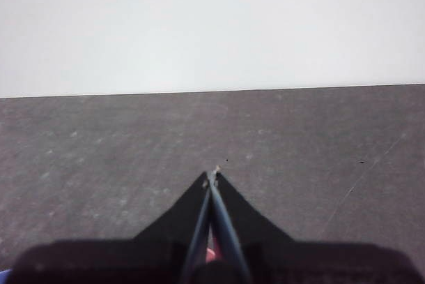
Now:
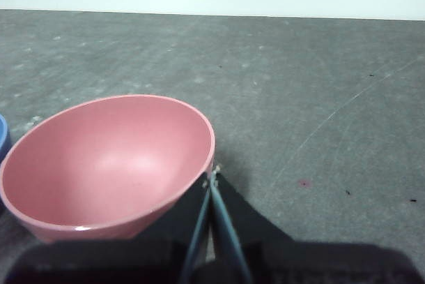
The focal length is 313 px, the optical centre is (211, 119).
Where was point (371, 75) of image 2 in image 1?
[361, 161]
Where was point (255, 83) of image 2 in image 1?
[260, 179]
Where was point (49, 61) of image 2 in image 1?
[72, 165]
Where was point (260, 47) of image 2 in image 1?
[260, 131]
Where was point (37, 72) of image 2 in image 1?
[64, 181]
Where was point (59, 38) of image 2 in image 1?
[76, 133]
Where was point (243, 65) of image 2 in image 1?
[247, 157]
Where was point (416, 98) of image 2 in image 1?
[403, 189]
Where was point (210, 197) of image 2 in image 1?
on the gripper
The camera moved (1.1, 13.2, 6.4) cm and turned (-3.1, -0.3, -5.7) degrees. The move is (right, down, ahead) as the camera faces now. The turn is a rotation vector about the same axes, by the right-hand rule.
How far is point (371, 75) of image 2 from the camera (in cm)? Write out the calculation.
In image 1: (361, 161)
Lens distortion: small
Corrected for the turn = (361, 161) rotated by (3.1, 0.3, 5.7) degrees = (358, 159)
Parallax in y = 159 - 75 = 84 px
Pixels from centre = 159 - 119 = 40 px
Depth = (focal length · move down - pixels from centre · move ahead) / parallax = (313 · 13.2 - 40 · 6.4) / 84 = (4131.6 - 256) / 84 = 3875.6 / 84 = 46.1 cm
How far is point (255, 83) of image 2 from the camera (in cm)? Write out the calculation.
In image 1: (260, 179)
Lens distortion: small
Corrected for the turn = (260, 179) rotated by (3.1, 0.3, 5.7) degrees = (256, 166)
Parallax in y = 166 - 83 = 83 px
Pixels from centre = 166 - 119 = 47 px
Depth = (focal length · move down - pixels from centre · move ahead) / parallax = (313 · 13.2 - 47 · 6.4) / 83 = (4131.6 - 300.8) / 83 = 3830.8 / 83 = 46.2 cm
